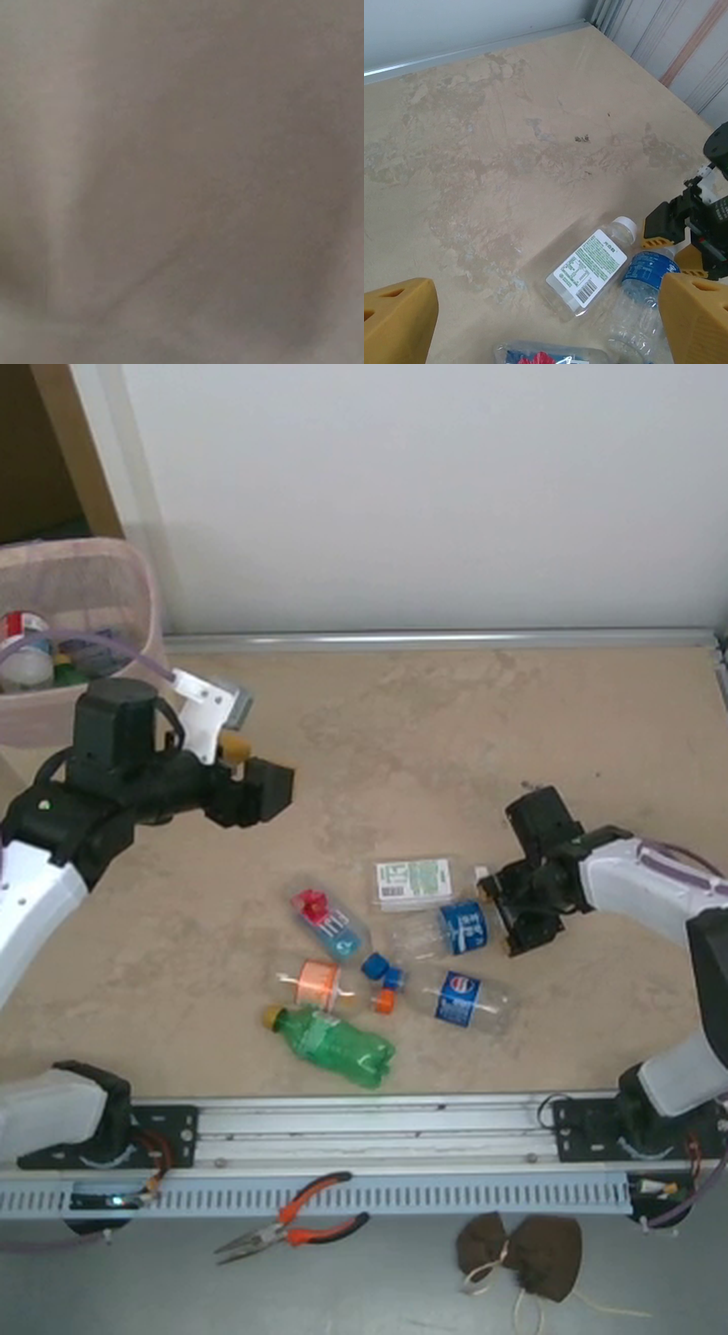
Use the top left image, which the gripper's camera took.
[request] Let me check the distance from the spot at 253,202 to the spot at 272,55. Report lengths in centimetres. Roughly is fine. Digits only.
[reply] 2
[request] How far away from the viewer does the spot at 343,110 sit? Report lengths in centimetres. Roughly is fine. Digits only.
[reply] 7
[request] Can you see whether the spot at 23,257 or the spot at 272,55 is farther from the camera?
[reply] spot at 23,257
